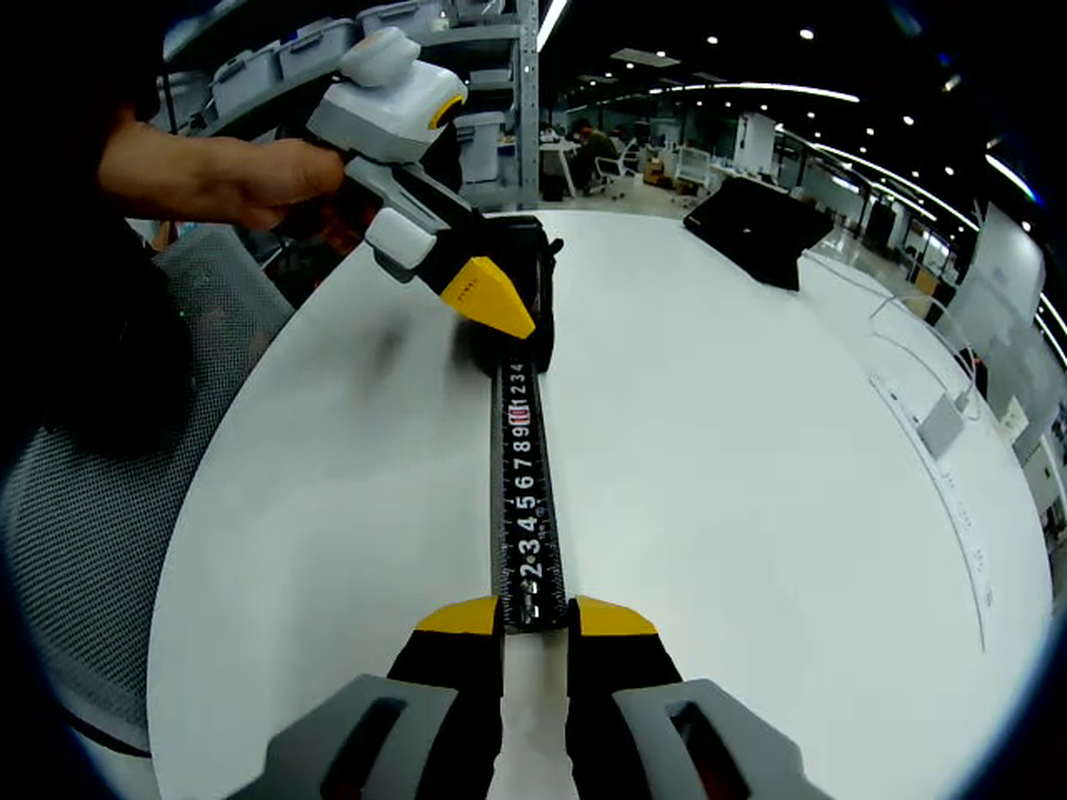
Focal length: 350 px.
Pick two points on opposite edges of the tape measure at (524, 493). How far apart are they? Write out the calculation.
Actual span: about 2.3 cm
Edges: (493, 498), (551, 490)
Span in the image = sqrt((551 - 493)^2 + (498 - 490)^2) = 59 px
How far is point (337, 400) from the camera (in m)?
0.208
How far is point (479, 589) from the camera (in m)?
0.132
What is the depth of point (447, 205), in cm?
19.5
